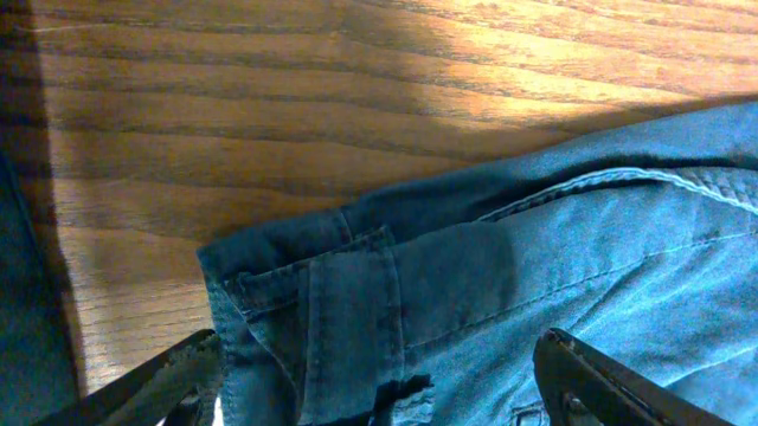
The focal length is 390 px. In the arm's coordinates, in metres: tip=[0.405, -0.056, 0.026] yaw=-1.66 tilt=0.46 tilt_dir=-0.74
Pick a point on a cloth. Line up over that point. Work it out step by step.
Cloth: pixel (38, 372)
Going straight down, the gripper lands at: (362, 325)
Gap right in the image ≈ -0.083 m
Gap up in the image ≈ -0.009 m
Image right, in the arm's axes = (cos(yaw), sin(yaw)) = (cos(-1.66), sin(-1.66)) = (-0.089, -0.996)
Image up, in the arm's axes = (-sin(yaw), cos(yaw)) = (0.996, -0.089)
Move = gap right * image right + gap up * image up = -0.083 * (-0.089, -0.996) + (-0.009) * (0.996, -0.089) = (-0.002, 0.083) m
New position = tip + move = (0.405, -0.056) + (-0.002, 0.083) = (0.403, 0.027) m
Length of the move = sqrt((-0.002)^2 + 0.083^2) = 0.083 m
Lined up before the move (within 0.02 m)? 0.083 >= 0.02, so no
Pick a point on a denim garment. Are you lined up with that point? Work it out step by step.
Denim garment: pixel (387, 297)
Going straight down, the gripper lands at: (362, 325)
Gap right in the image ≈ 0.008 m
Gap up in the image ≈ 0.007 m
Image right, in the arm's axes = (cos(yaw), sin(yaw)) = (cos(-1.66), sin(-1.66)) = (-0.089, -0.996)
Image up, in the arm's axes = (-sin(yaw), cos(yaw)) = (0.996, -0.089)
Move = gap right * image right + gap up * image up = 0.008 * (-0.089, -0.996) + 0.007 * (0.996, -0.089) = (0.006, -0.009) m
New position = tip + move = (0.405, -0.056) + (0.006, -0.009) = (0.411, -0.065) m
Length of the move = sqrt(0.006^2 + (-0.009)^2) = 0.011 m
Lined up (within 0.02 m)? 0.011 < 0.02, so yes
